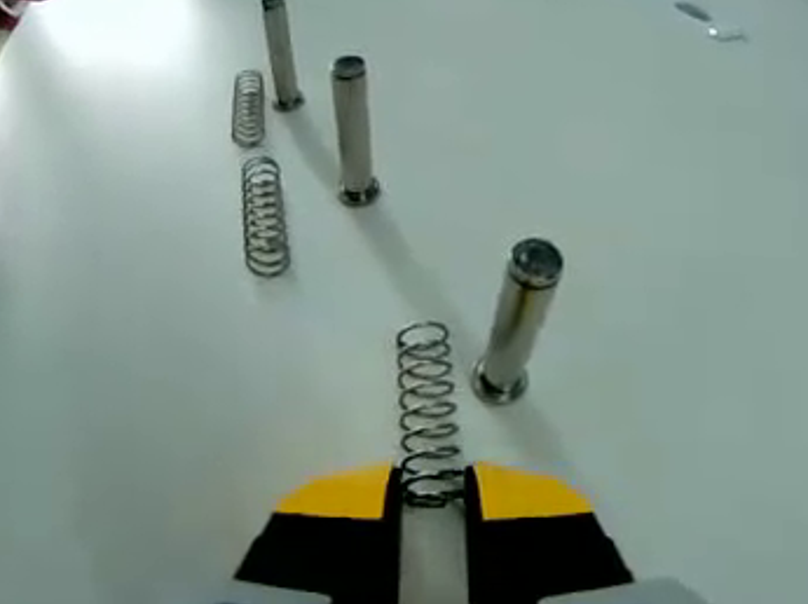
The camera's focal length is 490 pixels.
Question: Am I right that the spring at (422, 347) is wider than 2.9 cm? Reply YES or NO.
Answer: NO

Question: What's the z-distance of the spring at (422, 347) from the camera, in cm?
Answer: 14.8 cm

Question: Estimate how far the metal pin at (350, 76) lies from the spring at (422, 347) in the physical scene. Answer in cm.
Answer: 8.8 cm

